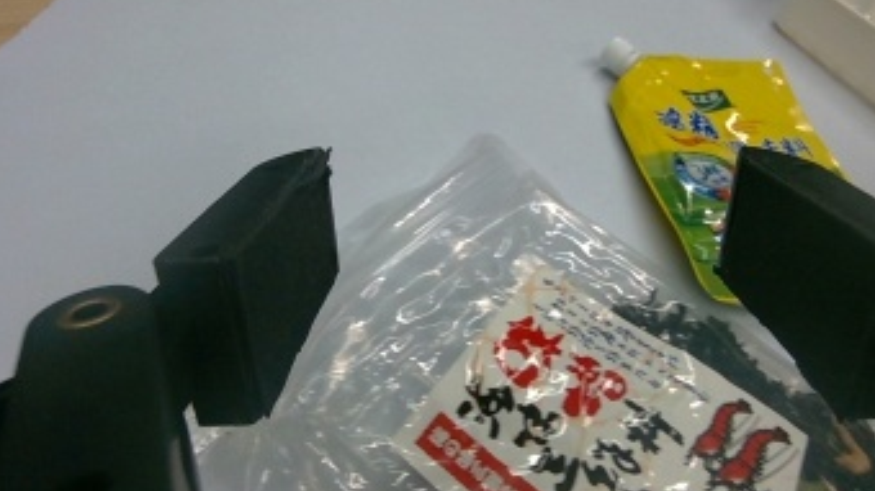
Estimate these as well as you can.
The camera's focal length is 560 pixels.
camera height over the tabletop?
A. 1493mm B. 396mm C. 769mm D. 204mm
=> D
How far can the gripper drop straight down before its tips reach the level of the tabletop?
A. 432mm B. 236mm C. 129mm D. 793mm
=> C
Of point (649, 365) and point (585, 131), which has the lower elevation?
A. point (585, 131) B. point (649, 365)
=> A
